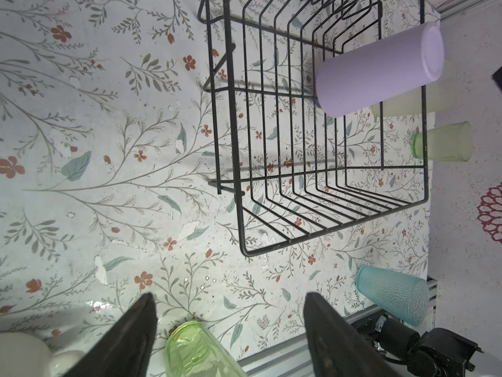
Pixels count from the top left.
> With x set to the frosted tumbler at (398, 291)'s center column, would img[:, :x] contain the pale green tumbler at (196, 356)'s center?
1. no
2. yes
2
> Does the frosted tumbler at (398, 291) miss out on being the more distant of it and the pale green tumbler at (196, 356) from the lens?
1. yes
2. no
2
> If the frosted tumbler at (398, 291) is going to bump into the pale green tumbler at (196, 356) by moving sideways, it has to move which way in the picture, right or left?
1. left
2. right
1
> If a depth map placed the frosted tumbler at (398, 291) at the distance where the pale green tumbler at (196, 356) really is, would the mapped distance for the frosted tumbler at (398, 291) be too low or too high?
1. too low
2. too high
1
